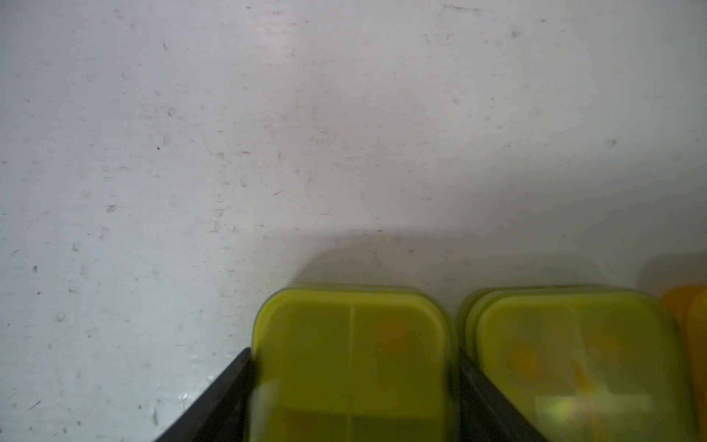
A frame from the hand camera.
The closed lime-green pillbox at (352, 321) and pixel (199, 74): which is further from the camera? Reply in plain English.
Looks like pixel (199, 74).

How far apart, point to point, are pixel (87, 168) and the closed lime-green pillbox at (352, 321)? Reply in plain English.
Just about 14.0 cm.

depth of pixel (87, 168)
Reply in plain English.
11.7 cm or so.

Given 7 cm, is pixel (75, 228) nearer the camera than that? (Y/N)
N

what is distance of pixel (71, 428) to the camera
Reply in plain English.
10.3 cm from the camera.

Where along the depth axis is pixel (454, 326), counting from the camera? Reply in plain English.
Pixel (454, 326) sits about 10.3 cm away.

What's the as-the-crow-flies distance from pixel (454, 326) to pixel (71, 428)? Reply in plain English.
Best guess: 16.5 cm.

